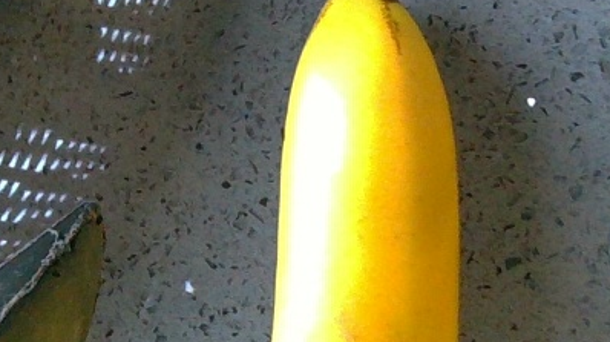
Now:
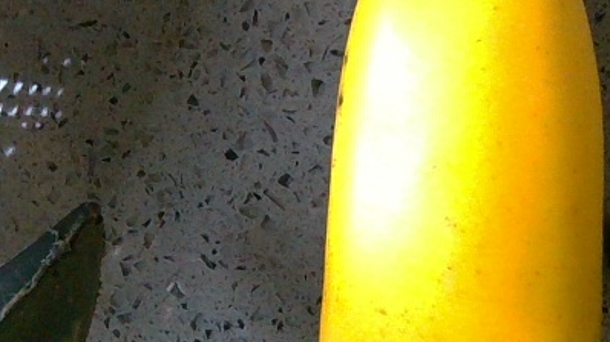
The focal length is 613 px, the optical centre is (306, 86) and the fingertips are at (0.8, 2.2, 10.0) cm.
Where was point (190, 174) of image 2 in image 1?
[198, 199]
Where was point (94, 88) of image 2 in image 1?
[130, 139]
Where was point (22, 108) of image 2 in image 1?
[74, 161]
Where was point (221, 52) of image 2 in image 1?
[218, 111]
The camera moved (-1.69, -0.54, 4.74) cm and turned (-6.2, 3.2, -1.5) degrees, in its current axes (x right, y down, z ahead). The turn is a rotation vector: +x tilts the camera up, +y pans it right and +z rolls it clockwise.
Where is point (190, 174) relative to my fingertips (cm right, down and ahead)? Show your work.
In image 1: (198, 199)
Lens distortion: small
Corrected for the turn = (198, 199) rotated by (6.2, -3.2, 1.5) degrees = (162, 129)
Parallax in y = 129 - 174 = -45 px
Pixels from centre = 129 - 86 = 43 px
Depth = (focal length * move down - pixels from centre * move ahead) / parallax = (613 * (-0.54) - 43 * 4.74) / (-45) = (-331.02 - 203.82) / (-45) = -534.84 / (-45) = 11.9 cm
Right of the camera = (x - centre x) * depth / focal length = (190 - 306) * 11.9 / 613 = -2.3 cm
Down from the camera = (y - centre y) * depth / focal length = (174 - 86) * 11.9 / 613 = 1.7 cm
Offset = (right, down, depth) - fingertips = (-2.3, 1.7, 11.9) - (0.8, 2.2, 10.0) = (-3.1, -0.5, 1.9) cm
Between the fingers? no
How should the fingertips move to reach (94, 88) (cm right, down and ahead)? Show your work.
In image 1: (130, 139)
Lens distortion: small
Corrected for the turn = (130, 139) rotated by (6.2, -3.2, 1.5) degrees = (92, 68)
Parallax in y = 68 - 88 = -20 px
Pixels from centre = 68 - 86 = -18 px
Depth = (focal length * move down - pixels from centre * move ahead) / parallax = (613 * (-0.54) - (-18) * 4.74) / (-20) = (-331.02 - (-85.32)) / (-20) = -245.7 / (-20) = 12.3 cm
Right of the camera = (x - centre x) * depth / focal length = (94 - 306) * 12.3 / 613 = -4.3 cm
Down from the camera = (y - centre y) * depth / focal length = (88 - 86) * 12.3 / 613 = 0.0 cm
Offset = (right, down, depth) - fingertips = (-4.3, 0.0, 12.3) - (0.8, 2.2, 10.0) = (-5.1, -2.2, 2.3) cm
Between the fingers? no
